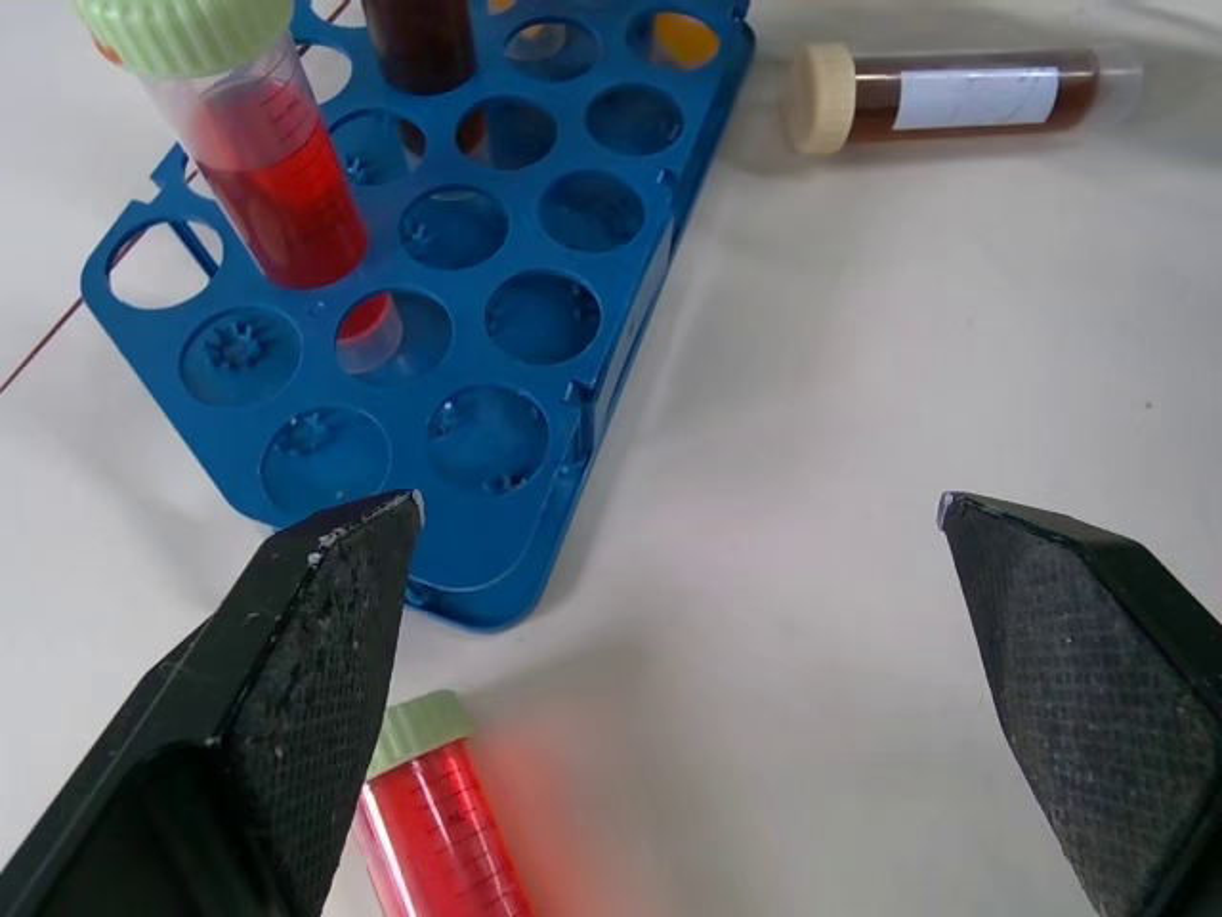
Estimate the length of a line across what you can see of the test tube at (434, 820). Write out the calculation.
Physical span: about 2.6 cm
Opposite edges: (361, 844), (488, 803)
Apparent span = sqrt((488 - 361)^2 + (844 - 803)^2) = 133 px
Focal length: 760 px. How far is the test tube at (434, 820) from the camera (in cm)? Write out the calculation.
Depth = focal length * physical span / apparent span = 760 * 2.6 / 133 = 14.9 cm
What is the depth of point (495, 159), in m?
0.209
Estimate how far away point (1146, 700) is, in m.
0.062
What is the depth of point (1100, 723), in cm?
6.8
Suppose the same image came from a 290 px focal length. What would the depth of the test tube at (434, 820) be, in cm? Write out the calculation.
Depth = focal length * physical span / apparent span = 290 * 2.6 / 133 = 5.7 cm
